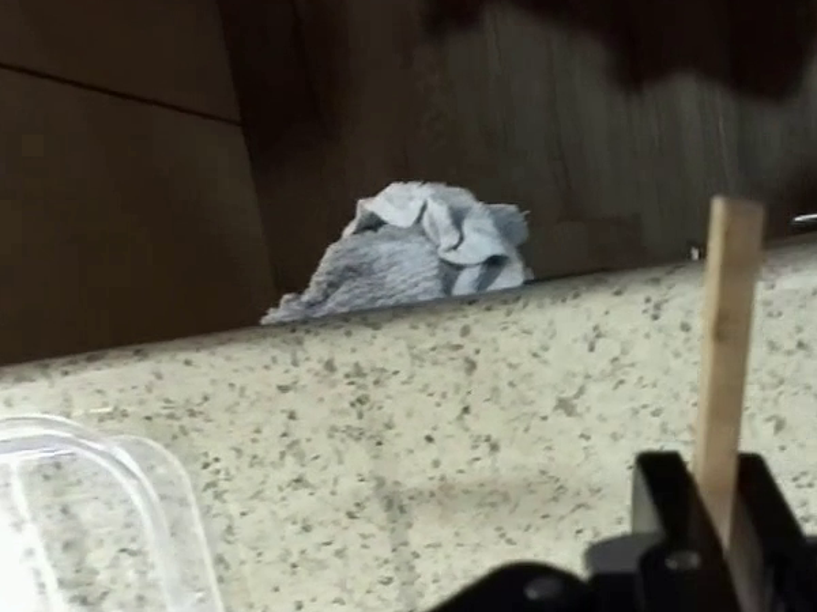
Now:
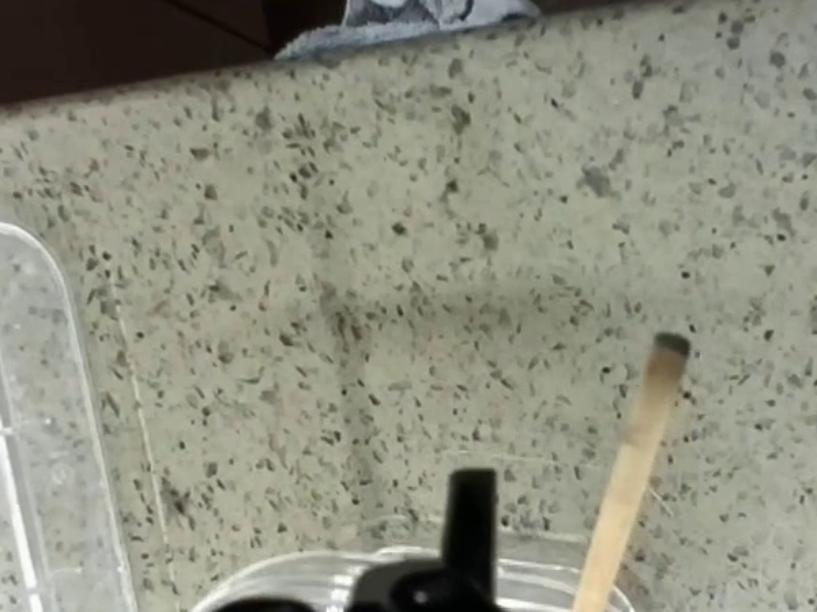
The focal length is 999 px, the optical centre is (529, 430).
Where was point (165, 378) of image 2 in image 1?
[262, 543]
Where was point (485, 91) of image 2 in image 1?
[486, 347]
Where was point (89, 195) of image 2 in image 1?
[202, 417]
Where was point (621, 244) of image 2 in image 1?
[585, 447]
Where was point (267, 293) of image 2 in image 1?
[336, 483]
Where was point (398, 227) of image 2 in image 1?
[428, 438]
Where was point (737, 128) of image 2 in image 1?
[660, 371]
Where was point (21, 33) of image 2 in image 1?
[49, 175]
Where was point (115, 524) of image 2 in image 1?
out of view
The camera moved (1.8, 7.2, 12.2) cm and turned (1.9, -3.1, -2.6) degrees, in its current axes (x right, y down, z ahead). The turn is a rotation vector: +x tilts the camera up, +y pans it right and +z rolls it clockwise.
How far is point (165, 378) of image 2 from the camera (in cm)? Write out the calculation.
Match in image 1: (262, 543)
Lens distortion: small
Corrected for the turn = (262, 543) rotated by (-1.9, 3.1, 2.6) degrees = (313, 564)
Parallax in y = 564 − 378 = 186 px
Pixels from centre = 564 − 430 = 134 px
Depth = (focal length × move down − pixels from centre × move ahead) ÷ parallax = (999 × 7.2 − 134 × 12.2) ÷ 186 = (7192.8 − 1634.8) ÷ 186 = 5558 ÷ 186 = 29.9 cm
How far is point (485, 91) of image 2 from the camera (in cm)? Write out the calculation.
Match in image 1: (486, 347)
Lens distortion: small
Corrected for the turn = (486, 347) rotated by (-1.9, 3.1, 2.6) degrees = (543, 380)
Parallax in y = 380 − 91 = 289 px
Pixels from centre = 380 − 430 = -50 px
Depth = (focal length × move down − pixels from centre × move ahead) ÷ parallax = (999 × 7.2 − (-50) × 12.2) ÷ 289 = (7192.8 − (-610)) ÷ 289 = 7802.8 ÷ 289 = 27.0 cm
